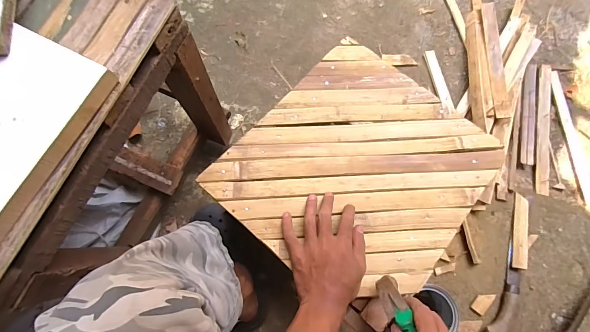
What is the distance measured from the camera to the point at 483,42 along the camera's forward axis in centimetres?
89.6

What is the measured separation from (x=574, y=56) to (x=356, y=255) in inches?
39.37

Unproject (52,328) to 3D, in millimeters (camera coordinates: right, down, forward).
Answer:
(-172, 115, 230)

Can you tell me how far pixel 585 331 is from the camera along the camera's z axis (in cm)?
73.4

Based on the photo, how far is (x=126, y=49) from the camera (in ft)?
1.176

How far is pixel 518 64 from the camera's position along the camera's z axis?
0.865 meters

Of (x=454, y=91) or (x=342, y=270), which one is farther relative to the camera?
(x=454, y=91)

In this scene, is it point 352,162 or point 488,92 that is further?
point 488,92

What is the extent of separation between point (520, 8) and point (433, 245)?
85.4 cm

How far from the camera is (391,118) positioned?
0.547 meters

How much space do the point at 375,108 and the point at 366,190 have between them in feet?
0.473

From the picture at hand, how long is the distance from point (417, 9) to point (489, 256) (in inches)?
28.70

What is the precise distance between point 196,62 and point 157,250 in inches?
10.99

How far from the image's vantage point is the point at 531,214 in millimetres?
809

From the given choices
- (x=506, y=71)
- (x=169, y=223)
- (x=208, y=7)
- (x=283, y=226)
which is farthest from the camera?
(x=208, y=7)

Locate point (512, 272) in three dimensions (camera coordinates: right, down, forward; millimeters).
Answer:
(511, 249, 760)

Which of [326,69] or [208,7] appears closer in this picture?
[326,69]

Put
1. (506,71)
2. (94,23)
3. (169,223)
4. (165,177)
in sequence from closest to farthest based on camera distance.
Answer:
(94,23) < (165,177) < (169,223) < (506,71)

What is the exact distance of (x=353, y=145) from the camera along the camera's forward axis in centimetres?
52.7

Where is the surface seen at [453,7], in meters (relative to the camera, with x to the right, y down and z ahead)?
(0.475, -0.474, 0.967)

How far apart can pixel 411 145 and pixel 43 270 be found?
1.701ft

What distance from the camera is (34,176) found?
11.98 inches

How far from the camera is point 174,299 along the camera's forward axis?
0.829ft
